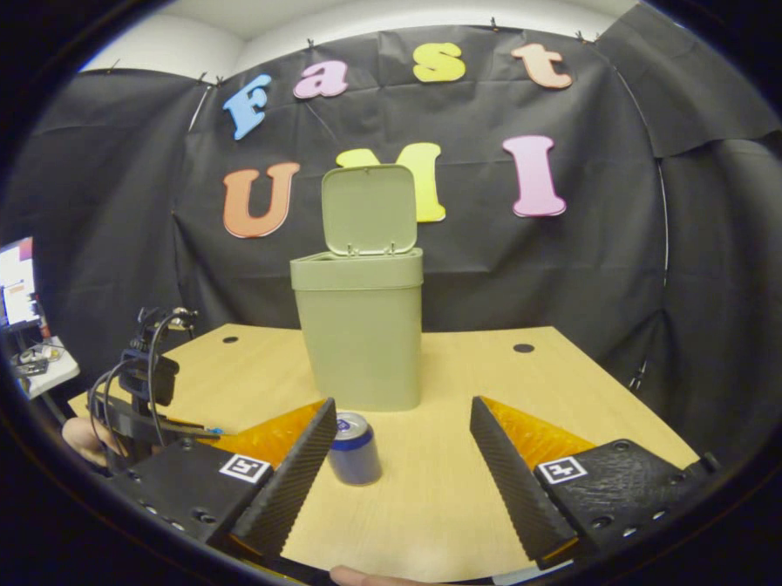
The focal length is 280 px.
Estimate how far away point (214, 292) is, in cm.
91.5
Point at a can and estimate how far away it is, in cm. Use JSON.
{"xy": [353, 456], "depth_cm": 23.5}
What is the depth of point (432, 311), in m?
0.861
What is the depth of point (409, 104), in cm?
78.2
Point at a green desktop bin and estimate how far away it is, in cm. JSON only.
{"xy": [357, 282], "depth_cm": 38.7}
